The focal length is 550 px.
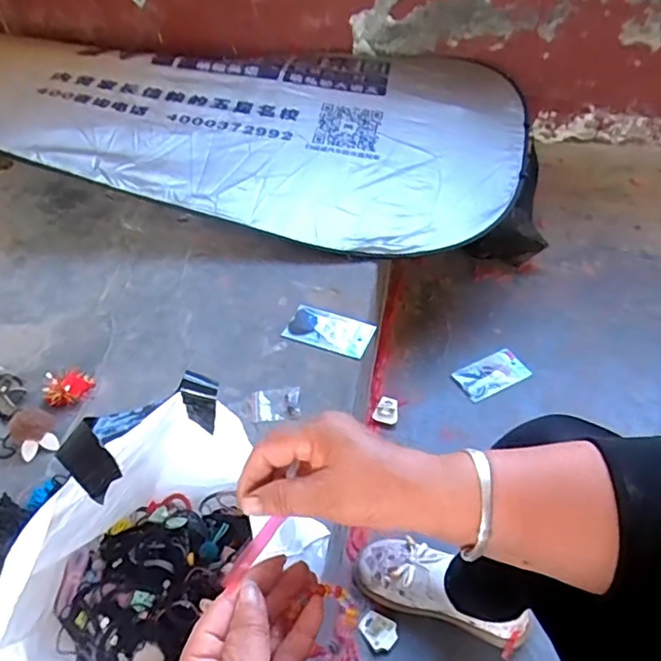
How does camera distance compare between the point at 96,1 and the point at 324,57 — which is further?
the point at 96,1

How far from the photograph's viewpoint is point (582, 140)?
1648 mm

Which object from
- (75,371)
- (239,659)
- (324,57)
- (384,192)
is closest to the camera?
(239,659)

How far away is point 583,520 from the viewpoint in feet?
1.029

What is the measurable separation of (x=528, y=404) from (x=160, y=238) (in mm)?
790

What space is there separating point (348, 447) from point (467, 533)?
0.269 feet

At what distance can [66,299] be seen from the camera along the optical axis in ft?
3.252

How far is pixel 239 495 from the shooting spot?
0.339 meters

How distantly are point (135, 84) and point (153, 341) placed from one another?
75.5 cm

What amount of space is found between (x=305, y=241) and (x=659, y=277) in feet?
2.670

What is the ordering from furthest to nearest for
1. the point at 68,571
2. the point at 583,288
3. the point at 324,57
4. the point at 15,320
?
the point at 324,57
the point at 583,288
the point at 15,320
the point at 68,571

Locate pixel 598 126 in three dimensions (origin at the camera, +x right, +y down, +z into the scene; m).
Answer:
(0.781, -0.595, 1.609)

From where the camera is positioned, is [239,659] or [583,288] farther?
[583,288]

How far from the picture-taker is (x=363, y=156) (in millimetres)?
1216

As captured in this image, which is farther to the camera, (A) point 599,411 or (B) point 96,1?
(B) point 96,1

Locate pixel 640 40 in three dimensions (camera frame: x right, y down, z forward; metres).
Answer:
(0.792, -0.741, 1.411)

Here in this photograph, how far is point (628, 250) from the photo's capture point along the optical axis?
131.1 cm

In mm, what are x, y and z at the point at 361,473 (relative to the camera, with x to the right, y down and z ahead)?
(17, 81, 313)

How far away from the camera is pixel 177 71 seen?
1.361 metres

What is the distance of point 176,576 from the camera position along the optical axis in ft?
1.819

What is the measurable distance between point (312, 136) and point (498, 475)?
3.513 ft

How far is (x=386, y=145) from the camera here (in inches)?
48.21

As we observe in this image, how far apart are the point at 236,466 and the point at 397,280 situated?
0.832 metres
